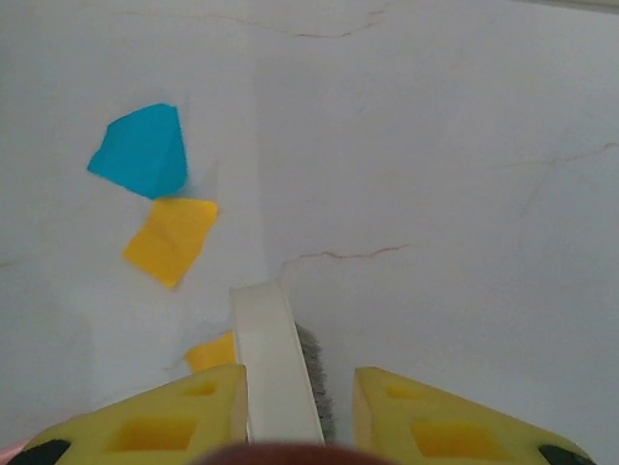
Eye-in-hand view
Say the depth of the spot at pixel (307, 196). No need to be exact. Say it as you would aloud.
two hundred ninety-five millimetres
What's the distance to the spot at pixel (35, 310) from the camera position? No need to be exact. Say it as you would aloud.
two hundred sixty-eight millimetres
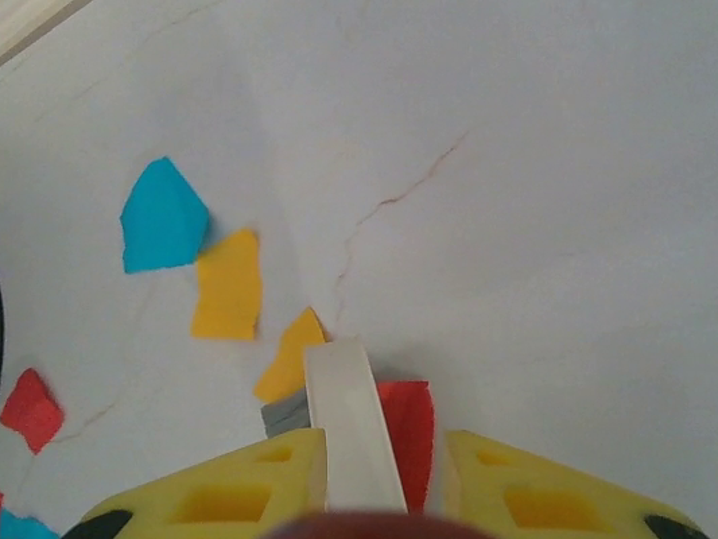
Say the depth of the spot at pixel (562, 403). No need to be exact. Say it as you would aloud.
one hundred ninety-one millimetres
What's the distance to the spot at pixel (516, 305) from the camera position? No need to be exact. Say it as you would aloud.
two hundred five millimetres
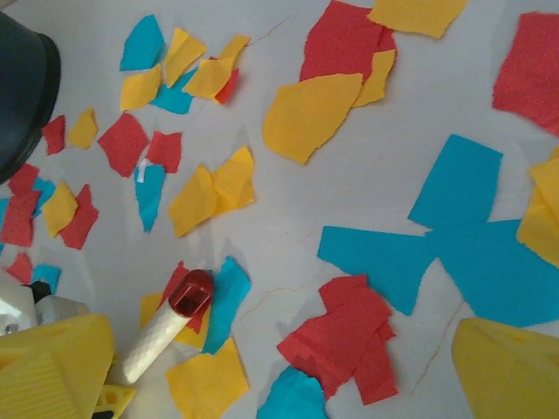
Say the depth of the spot at pixel (403, 381). No need to be exact. Say it as you would aloud.
one hundred eighty-six millimetres
What's the distance to the spot at pixel (121, 342) from the camera position? No need to be exact. Say it as you would aloud.
two hundred eighty-four millimetres
